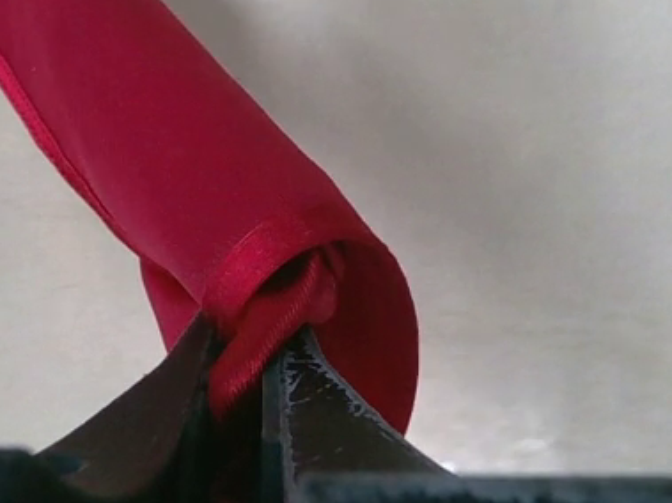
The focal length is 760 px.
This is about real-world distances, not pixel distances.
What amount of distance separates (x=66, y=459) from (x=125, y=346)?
215 millimetres

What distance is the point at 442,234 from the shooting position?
0.842 feet

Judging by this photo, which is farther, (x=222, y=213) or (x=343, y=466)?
(x=222, y=213)

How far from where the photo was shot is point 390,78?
0.254 metres

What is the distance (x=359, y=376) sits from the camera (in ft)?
0.451

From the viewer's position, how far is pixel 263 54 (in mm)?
262

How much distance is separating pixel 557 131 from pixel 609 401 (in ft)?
0.287

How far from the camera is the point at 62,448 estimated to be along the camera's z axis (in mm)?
84

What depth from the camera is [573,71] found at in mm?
241

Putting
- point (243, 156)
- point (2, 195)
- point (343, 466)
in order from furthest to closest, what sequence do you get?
point (2, 195), point (243, 156), point (343, 466)

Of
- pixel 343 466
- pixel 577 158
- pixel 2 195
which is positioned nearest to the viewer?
pixel 343 466

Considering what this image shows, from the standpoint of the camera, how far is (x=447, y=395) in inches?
10.34

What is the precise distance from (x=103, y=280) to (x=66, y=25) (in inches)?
5.29

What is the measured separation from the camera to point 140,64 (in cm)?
15.4

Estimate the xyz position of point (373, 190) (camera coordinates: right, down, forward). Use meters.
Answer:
(0.012, -0.021, 0.260)

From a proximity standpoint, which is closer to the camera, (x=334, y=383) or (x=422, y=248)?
(x=334, y=383)

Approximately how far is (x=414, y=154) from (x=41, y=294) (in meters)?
0.154

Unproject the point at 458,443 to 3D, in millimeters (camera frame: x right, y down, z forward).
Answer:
(40, 64, 264)

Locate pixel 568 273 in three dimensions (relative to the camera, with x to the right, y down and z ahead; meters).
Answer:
(0.074, 0.007, 0.249)

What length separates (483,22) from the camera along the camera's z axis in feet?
0.806

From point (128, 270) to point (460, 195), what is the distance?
0.125 metres

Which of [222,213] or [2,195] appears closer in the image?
[222,213]

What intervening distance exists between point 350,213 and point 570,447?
16.6 centimetres
